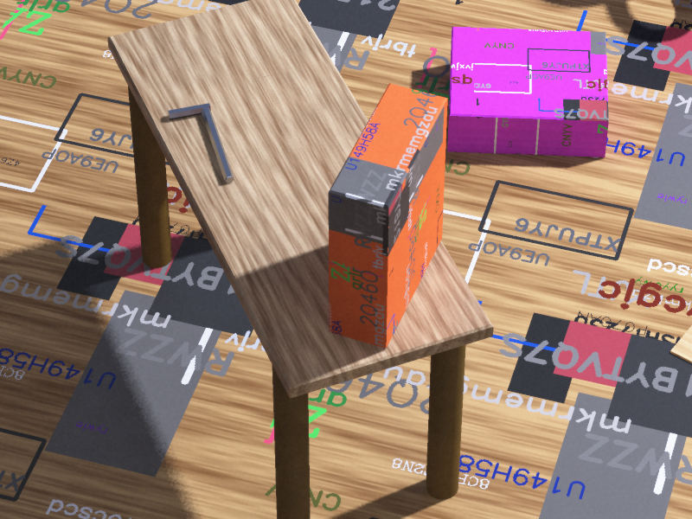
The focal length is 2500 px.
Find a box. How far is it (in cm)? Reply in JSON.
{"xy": [387, 214], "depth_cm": 97.4}
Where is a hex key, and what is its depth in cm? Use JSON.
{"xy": [212, 134], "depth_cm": 111.4}
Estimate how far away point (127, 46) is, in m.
1.162
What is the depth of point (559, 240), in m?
1.256
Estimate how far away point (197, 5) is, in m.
1.382
